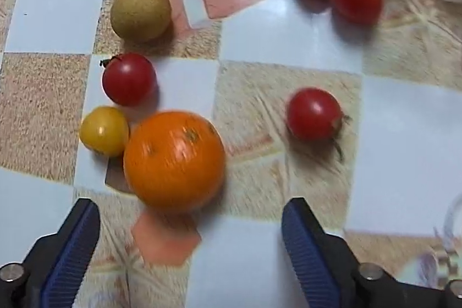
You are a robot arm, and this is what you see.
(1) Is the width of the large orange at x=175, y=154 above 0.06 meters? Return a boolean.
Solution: False
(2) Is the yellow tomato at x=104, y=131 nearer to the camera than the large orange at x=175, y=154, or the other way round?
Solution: The large orange.
